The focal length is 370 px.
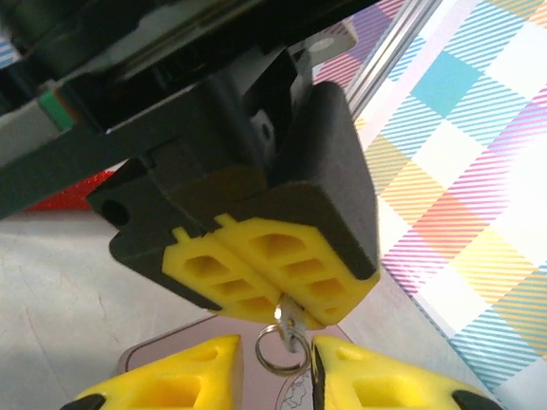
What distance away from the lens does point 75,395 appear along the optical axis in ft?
0.786

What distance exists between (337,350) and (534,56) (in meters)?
0.657

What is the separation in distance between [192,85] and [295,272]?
0.047 meters

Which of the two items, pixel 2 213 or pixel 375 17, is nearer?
pixel 2 213

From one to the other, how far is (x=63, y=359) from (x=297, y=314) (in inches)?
9.14

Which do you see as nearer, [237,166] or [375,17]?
[237,166]

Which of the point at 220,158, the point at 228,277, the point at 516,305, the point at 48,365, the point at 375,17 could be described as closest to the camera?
the point at 220,158

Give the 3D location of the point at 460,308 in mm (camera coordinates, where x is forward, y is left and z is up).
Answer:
(590, -298, -166)

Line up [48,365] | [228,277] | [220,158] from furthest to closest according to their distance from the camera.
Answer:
[48,365], [228,277], [220,158]

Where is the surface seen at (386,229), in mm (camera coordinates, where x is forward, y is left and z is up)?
(696, -210, -45)

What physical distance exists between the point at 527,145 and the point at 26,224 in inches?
25.40

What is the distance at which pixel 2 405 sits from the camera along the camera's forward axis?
0.215m

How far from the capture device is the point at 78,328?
0.905 feet

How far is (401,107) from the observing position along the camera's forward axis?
2.299ft

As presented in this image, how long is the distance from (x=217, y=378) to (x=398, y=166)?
0.676m

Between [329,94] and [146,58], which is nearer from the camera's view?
[146,58]

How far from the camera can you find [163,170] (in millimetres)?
60

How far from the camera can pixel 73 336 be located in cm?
26.9

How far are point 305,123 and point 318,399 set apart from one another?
62 millimetres

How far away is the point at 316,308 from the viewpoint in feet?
0.321

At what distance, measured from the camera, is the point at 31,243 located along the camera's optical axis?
1.025ft

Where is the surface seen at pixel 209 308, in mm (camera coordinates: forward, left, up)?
(101, 18, -28)

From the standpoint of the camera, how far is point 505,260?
0.555 metres
